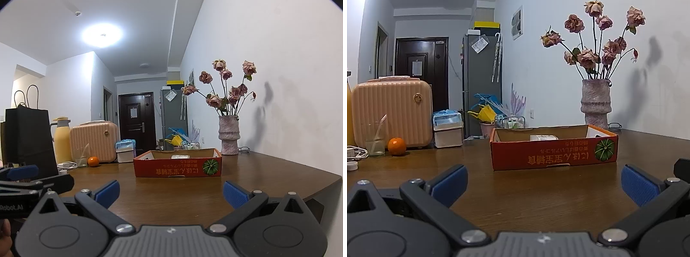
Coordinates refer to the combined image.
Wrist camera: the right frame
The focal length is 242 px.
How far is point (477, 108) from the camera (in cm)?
317.2
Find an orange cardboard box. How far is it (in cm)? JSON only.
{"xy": [556, 154], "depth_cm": 57.5}
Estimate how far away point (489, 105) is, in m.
3.025
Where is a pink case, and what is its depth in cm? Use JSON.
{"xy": [392, 112], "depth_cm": 68.6}
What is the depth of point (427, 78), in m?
4.565
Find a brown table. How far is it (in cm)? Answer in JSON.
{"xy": [546, 195], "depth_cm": 42.2}
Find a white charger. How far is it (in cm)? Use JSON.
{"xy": [351, 152], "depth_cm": 54.4}
